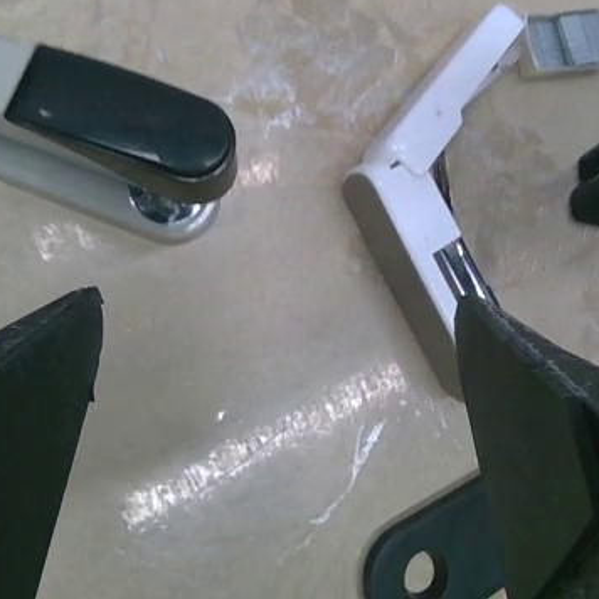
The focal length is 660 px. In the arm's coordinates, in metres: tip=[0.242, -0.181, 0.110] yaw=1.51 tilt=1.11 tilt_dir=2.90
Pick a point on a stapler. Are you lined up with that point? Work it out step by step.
Stapler: at (79, 130)
Going straight down, the gripper lands at: (192, 329)
Error right in the picture ≈ -0.045 m
Error up in the picture ≈ 0.050 m
Picture right, in the arm's axes = (cos(yaw), sin(yaw)) = (cos(1.51), sin(1.51)) = (0.061, 0.998)
Picture up, in the arm's axes = (-sin(yaw), cos(yaw)) = (-0.998, 0.061)
Move = error right × picture right + error up × picture up = -0.045 × (0.061, 0.998) + 0.050 × (-0.998, 0.061) = (-0.053, -0.042) m
Target = tip + move = (0.242, -0.181) + (-0.053, -0.042) = (0.189, -0.223) m
Distance to move = √((-0.053)² + (-0.042)²) = 0.068 m
Lined up (within 0.02 m)? 0.068 ≥ 0.02, so no
